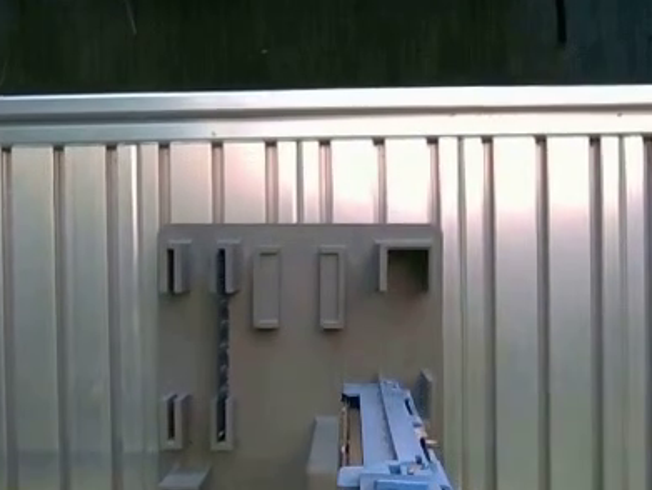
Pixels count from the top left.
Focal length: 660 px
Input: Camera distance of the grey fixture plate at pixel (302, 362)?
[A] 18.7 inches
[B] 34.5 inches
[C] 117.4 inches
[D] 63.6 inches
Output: A
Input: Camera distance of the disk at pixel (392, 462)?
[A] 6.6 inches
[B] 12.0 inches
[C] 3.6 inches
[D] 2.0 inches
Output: A
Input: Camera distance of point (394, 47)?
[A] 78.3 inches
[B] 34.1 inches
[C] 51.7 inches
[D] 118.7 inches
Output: C
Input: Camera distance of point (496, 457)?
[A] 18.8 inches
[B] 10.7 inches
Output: A
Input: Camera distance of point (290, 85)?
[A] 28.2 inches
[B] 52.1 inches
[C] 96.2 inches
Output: B
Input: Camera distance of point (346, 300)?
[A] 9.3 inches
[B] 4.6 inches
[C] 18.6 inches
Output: C
